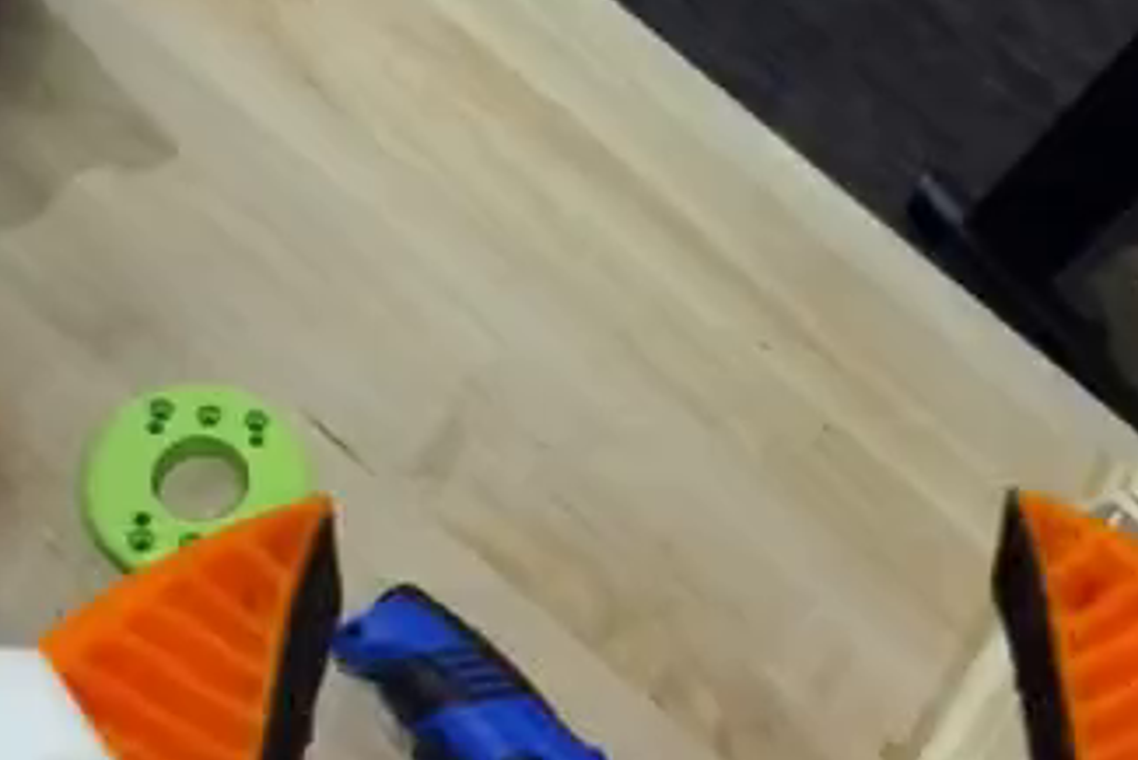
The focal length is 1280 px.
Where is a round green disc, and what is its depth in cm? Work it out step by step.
Position in the image: (194, 422)
Opposite edges: (84, 506), (283, 420)
Span in the image = √((283 - 84)² + (506 - 420)²) = 217 px
Physical span ≈ 8.5 cm
Distance from the camera = focal length × physical span / span in the image = 1280 × 8.5 / 217 = 50.1 cm
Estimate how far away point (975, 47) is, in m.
2.165
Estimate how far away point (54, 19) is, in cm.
61.3
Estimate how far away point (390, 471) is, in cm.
57.3
